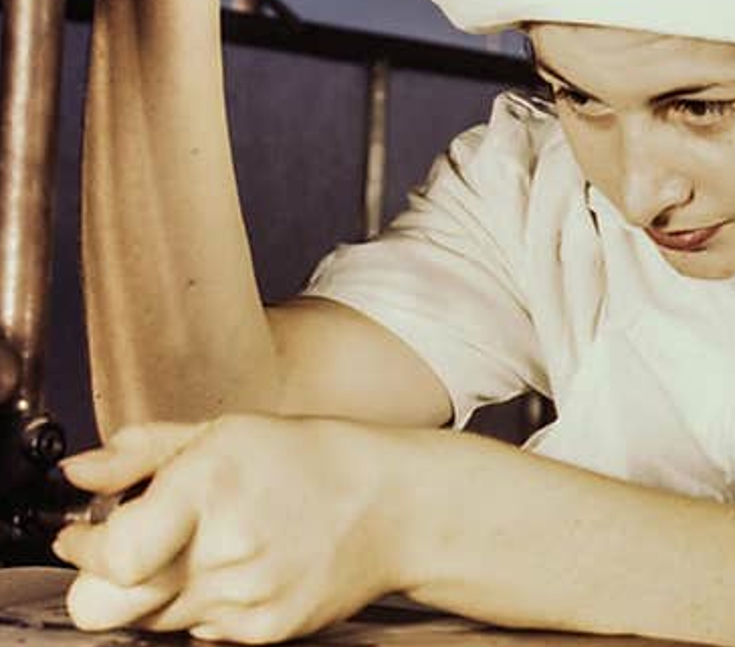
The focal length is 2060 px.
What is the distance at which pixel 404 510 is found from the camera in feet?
3.15

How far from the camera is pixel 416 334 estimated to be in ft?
4.90

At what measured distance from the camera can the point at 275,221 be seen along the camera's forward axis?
268 centimetres

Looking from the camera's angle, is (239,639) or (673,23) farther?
(673,23)

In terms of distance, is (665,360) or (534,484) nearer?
(534,484)

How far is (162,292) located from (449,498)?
428 millimetres

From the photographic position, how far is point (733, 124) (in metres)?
1.21

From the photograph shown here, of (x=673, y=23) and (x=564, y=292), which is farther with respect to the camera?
(x=564, y=292)

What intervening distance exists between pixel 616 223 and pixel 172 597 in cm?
62

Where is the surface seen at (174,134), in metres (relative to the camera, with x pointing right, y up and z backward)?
(-0.12, 0.12, -1.31)

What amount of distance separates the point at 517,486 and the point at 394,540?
6 cm

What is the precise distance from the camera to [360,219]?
279cm

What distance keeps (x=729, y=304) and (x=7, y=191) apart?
2.10 feet

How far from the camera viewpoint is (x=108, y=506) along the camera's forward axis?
0.99 metres

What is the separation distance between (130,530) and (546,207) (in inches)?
25.8

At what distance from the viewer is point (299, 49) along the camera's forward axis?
269 cm

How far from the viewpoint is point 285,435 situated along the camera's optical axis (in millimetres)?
937

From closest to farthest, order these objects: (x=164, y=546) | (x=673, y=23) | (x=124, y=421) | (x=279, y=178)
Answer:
(x=164, y=546) < (x=673, y=23) < (x=124, y=421) < (x=279, y=178)

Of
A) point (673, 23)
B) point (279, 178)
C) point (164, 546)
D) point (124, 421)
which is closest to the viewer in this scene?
point (164, 546)

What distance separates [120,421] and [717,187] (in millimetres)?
425

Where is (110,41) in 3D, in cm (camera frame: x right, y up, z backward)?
(-16, 18, -129)

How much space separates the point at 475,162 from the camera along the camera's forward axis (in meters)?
1.57

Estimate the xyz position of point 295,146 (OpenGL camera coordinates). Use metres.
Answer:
(-0.09, 0.23, -2.70)
